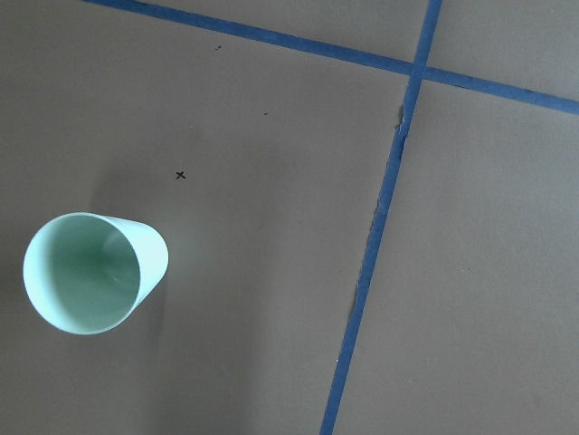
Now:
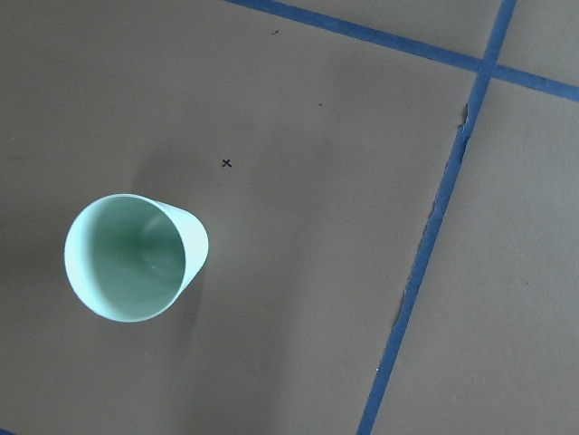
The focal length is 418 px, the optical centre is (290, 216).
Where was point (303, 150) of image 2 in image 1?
[252, 158]
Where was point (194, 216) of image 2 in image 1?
[152, 228]
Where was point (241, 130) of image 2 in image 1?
[192, 143]
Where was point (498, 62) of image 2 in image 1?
[428, 64]
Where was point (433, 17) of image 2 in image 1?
[365, 26]
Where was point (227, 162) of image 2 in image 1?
[181, 174]
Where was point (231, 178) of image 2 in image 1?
[185, 189]
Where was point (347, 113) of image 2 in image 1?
[292, 121]
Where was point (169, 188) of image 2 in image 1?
[127, 202]
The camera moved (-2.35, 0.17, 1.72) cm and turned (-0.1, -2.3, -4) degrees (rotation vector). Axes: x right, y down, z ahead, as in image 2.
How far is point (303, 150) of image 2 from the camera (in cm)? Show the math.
Match in image 1: (252, 158)
Lens distortion: small
Corrected for the turn = (252, 158) rotated by (0.1, 2.3, 4) degrees = (273, 155)
Parallax in x = 273 - 303 = -30 px
Pixels from centre = 273 - 290 = -17 px
Depth = (focal length × move right - pixels from centre × move ahead) / parallax = (418 × (-2.35) - (-17) × 1.72) / (-30) = (-982.3 - (-29.24)) / (-30) = -953.06 / (-30) = 31.8 cm
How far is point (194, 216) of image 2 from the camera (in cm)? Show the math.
Match in image 1: (152, 228)
Lens distortion: small
Corrected for the turn = (152, 228) rotated by (0.1, 2.3, 4) degrees = (170, 218)
Parallax in x = 170 - 194 = -24 px
Pixels from centre = 170 - 290 = -120 px
Depth = (focal length × move right - pixels from centre × move ahead) / parallax = (418 × (-2.35) - (-120) × 1.72) / (-24) = (-982.3 - (-206.4)) / (-24) = -775.9 / (-24) = 32.3 cm
